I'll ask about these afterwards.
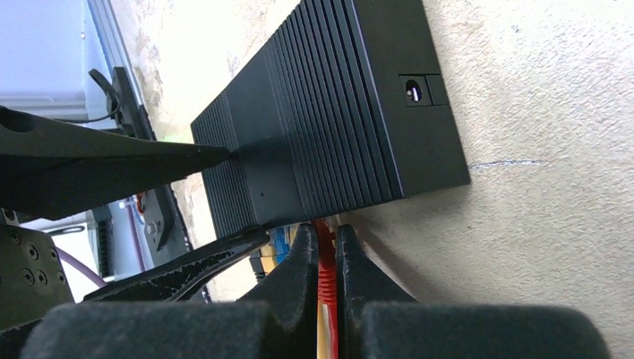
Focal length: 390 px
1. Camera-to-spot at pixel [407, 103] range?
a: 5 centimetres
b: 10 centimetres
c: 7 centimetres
b: 10 centimetres
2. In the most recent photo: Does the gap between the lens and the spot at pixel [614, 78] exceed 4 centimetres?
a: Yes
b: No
a: Yes
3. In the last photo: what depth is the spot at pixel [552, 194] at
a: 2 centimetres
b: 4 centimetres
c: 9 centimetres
c: 9 centimetres
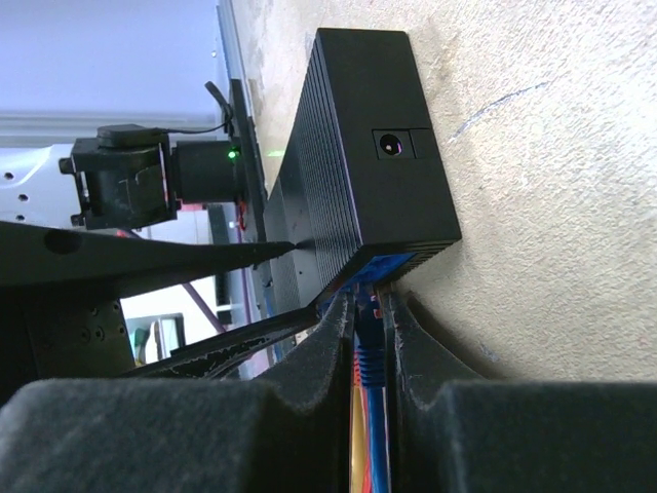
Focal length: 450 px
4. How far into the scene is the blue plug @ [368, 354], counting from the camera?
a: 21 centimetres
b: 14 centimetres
b: 14 centimetres
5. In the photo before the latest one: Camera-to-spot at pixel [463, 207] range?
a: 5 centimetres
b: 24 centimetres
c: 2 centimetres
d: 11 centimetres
d: 11 centimetres
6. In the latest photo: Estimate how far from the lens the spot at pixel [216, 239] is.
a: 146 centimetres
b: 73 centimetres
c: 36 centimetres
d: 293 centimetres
b: 73 centimetres
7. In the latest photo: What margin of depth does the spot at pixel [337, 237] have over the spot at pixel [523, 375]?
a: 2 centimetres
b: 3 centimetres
b: 3 centimetres
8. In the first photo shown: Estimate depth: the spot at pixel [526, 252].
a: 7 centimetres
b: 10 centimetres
b: 10 centimetres
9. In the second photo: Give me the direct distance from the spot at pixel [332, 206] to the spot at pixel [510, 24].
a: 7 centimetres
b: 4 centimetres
a: 7 centimetres
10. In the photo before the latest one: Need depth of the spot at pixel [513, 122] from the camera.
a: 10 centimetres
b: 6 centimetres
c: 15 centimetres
a: 10 centimetres
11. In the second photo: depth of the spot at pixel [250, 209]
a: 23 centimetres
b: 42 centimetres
b: 42 centimetres
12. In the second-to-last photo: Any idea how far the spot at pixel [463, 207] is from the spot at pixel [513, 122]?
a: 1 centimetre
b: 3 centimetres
b: 3 centimetres
